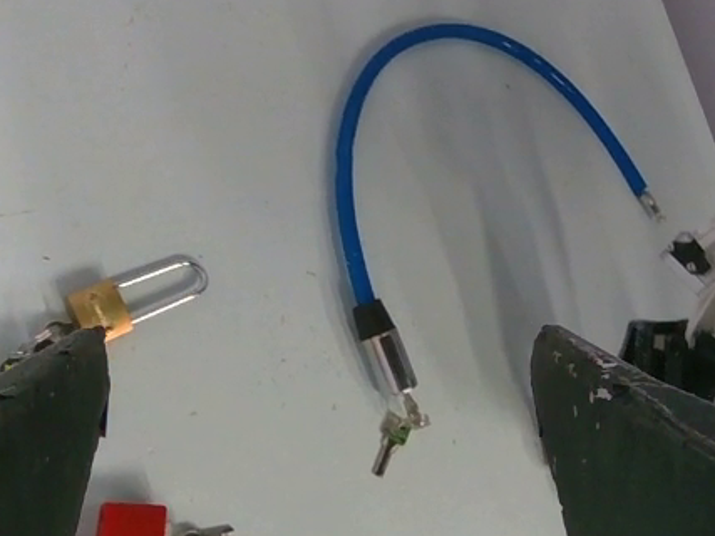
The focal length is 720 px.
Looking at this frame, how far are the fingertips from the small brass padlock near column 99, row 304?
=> 25.0 cm
